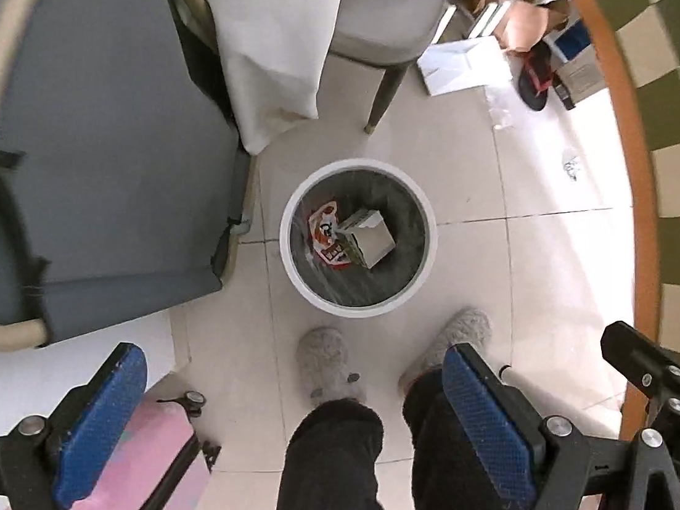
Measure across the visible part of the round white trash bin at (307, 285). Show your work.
Physical size: about 24.6 cm
Edge pixels: (357, 159), (357, 317)
Size in pixels = 317 - 159 = 158 px
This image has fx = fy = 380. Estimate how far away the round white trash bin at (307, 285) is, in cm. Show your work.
Depth = focal length * physical size / size in pixels = 380 * 24.6 / 158 = 59.2 cm
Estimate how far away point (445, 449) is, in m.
0.500
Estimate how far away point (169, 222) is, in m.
0.511
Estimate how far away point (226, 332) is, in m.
0.846
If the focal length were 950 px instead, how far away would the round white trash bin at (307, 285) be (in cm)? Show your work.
Depth = focal length * physical size / size in pixels = 950 * 24.6 / 158 = 147.9 cm
